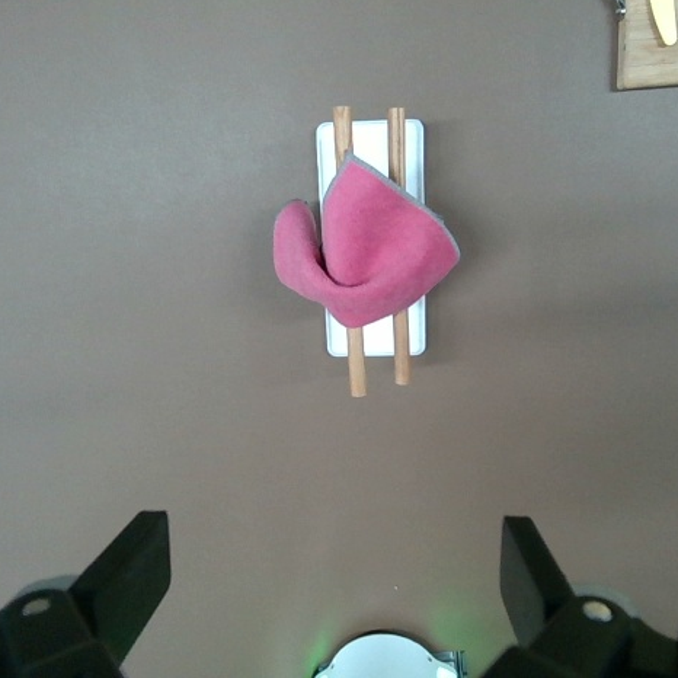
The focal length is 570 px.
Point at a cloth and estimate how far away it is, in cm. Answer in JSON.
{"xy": [389, 248], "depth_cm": 46.2}
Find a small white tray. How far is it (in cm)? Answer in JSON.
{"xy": [370, 133], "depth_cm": 55.7}
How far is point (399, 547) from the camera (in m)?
0.681
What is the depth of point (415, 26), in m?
0.536
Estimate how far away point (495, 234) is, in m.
0.584
